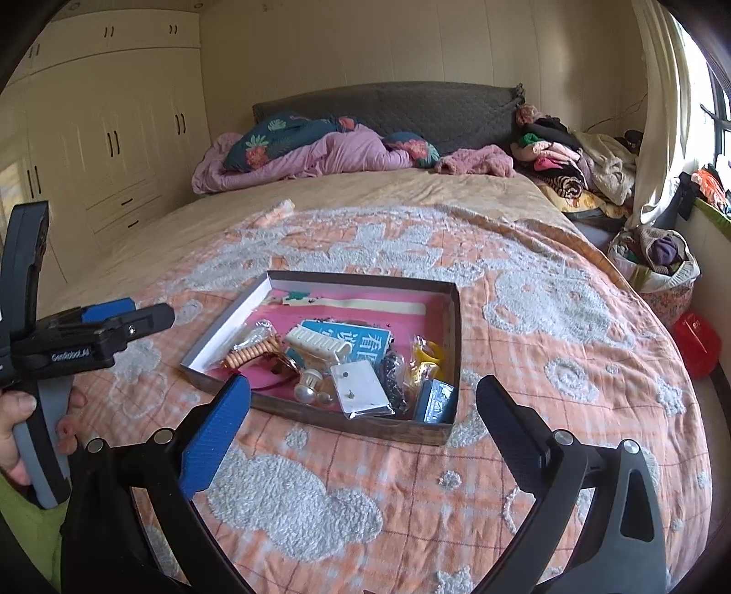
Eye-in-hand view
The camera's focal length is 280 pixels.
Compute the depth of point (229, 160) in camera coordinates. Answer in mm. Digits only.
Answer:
1354
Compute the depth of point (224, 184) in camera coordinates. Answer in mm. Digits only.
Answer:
1441
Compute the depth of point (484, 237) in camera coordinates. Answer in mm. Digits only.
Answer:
607
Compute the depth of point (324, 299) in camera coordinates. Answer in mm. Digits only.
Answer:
433
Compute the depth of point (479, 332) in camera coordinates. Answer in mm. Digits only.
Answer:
346
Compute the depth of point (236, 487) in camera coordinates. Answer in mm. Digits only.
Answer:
200
